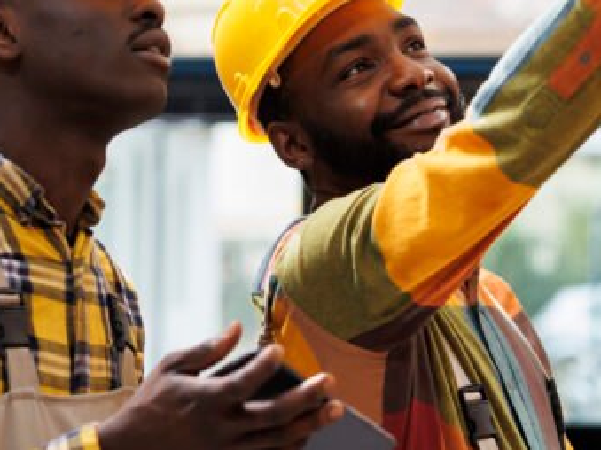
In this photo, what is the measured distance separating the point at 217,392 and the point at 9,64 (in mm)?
673

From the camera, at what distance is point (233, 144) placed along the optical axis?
4.64m

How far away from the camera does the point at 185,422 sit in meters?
1.35

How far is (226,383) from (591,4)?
47 cm

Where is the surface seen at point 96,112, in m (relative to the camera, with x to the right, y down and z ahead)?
(-0.25, -0.14, 1.82)

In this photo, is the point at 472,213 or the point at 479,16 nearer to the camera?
the point at 472,213

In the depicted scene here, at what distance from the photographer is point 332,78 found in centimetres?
196

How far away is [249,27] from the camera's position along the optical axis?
2039mm

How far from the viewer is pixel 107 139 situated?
1876 millimetres

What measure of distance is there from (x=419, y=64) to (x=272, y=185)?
8.93 feet

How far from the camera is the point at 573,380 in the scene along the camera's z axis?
444cm

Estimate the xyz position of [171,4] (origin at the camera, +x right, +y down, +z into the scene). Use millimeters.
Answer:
(-408, -697, 4629)

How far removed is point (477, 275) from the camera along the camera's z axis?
2017 mm

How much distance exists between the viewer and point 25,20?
72.0 inches

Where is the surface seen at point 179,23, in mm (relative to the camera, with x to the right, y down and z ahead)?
(-379, -634, 4622)

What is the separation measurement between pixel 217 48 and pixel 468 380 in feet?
2.07

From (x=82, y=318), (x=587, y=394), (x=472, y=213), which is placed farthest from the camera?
(x=587, y=394)

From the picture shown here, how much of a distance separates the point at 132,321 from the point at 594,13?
848 millimetres

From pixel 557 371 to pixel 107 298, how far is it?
2.86m

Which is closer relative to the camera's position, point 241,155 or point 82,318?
point 82,318

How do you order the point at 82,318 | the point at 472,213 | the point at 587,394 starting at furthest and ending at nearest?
the point at 587,394
the point at 82,318
the point at 472,213

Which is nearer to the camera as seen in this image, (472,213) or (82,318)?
(472,213)

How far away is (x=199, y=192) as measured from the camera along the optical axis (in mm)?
4674
